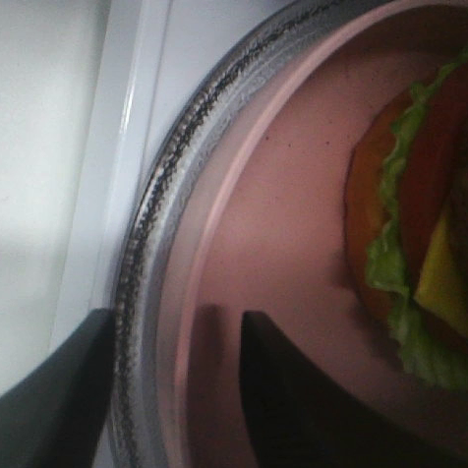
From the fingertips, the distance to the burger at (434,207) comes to 0.081 metres.
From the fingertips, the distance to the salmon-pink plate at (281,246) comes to 0.065 metres.
